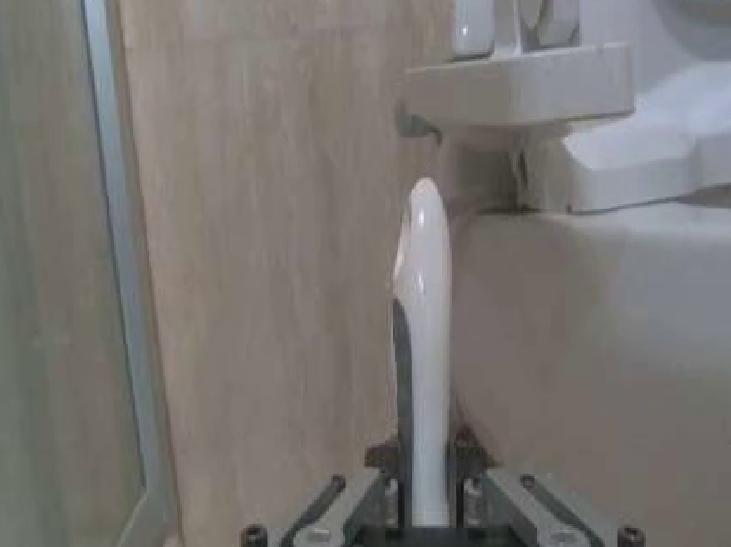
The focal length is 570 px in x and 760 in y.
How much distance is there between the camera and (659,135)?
409 mm

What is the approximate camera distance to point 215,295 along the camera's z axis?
754 mm

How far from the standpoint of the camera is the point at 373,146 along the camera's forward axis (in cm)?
78.1

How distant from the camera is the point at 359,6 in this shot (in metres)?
0.774

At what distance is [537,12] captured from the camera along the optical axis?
44.6cm

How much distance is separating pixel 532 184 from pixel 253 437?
0.480m

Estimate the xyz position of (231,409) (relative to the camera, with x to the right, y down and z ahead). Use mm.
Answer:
(-177, 136, 763)

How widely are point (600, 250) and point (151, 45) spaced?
0.605m

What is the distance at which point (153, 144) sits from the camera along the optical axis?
736mm

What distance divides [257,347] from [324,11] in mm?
349

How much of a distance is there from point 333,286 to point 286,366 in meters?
0.102

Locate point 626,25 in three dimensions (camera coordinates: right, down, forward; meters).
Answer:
(0.208, -0.148, 0.436)

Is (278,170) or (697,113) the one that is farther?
(278,170)

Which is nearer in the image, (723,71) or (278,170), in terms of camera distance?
(723,71)

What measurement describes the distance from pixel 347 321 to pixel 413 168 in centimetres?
18.1

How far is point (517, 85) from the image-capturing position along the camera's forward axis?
0.838 feet

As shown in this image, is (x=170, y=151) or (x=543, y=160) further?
(x=170, y=151)

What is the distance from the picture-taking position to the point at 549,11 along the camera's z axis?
1.428 feet

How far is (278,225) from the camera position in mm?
757

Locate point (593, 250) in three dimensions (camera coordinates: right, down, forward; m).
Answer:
(0.142, -0.011, 0.342)

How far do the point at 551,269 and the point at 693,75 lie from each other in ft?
0.668
